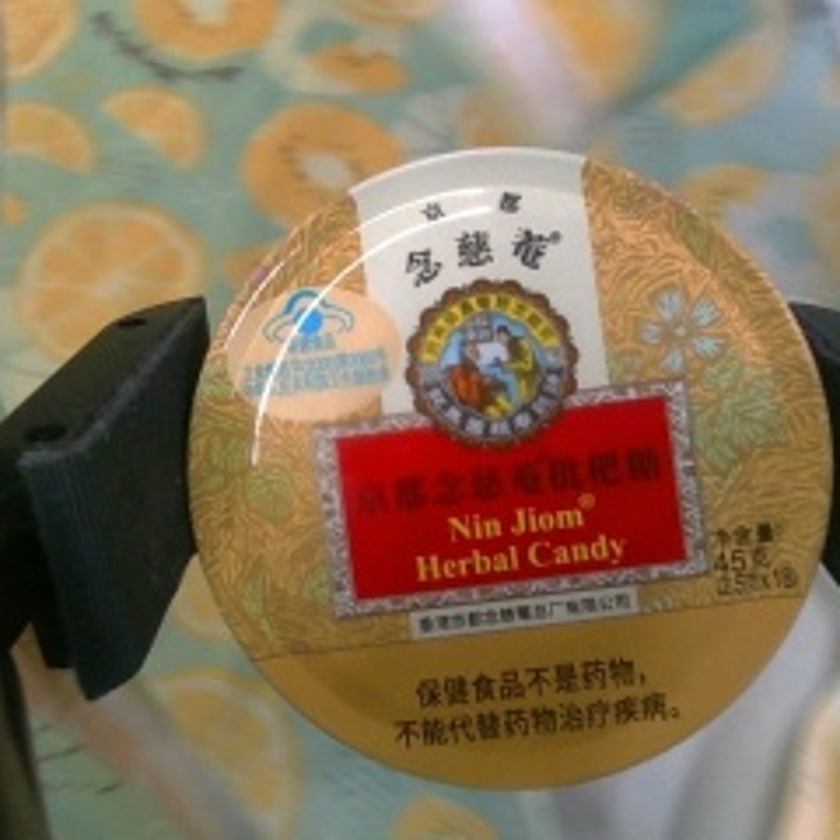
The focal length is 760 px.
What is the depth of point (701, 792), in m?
0.190
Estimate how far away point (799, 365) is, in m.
0.076
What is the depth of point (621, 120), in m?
0.236
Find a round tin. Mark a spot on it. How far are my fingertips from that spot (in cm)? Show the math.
Where the fingertips would meet: at (474, 387), depth ≈ 10.8 cm
Round tin: at (509, 449), depth ≈ 7.5 cm
Ahead = object depth - fingertip depth = 7.5 - 10.8 = -3.3 cm
Right of the fingertips ≈ 0.2 cm
Down from the fingertips ≈ 0.8 cm
Straight-line distance = √(ahead² + right² + down²) = √((-3.3)² + 0.2² + 0.8²) = 3.4 cm
